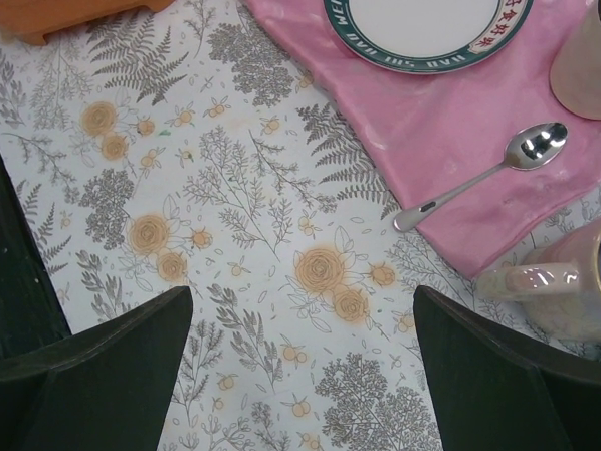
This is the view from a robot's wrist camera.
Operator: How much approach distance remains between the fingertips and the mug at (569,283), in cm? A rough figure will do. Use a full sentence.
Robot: Only counting the approach direction, the mug at (569,283) is forward of the fingertip plane by 5 cm.
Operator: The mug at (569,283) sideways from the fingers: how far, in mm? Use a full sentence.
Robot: The horizontal offset in the image from the tool tip to the mug at (569,283) is 160 mm right.
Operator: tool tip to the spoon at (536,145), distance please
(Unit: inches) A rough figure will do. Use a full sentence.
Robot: Right now, the spoon at (536,145) is 12 in from the gripper tips.
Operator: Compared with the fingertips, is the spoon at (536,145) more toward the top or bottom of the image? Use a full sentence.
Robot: The spoon at (536,145) is closer to the top edge than the fingertips.
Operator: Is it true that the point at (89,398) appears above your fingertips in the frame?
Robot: No.
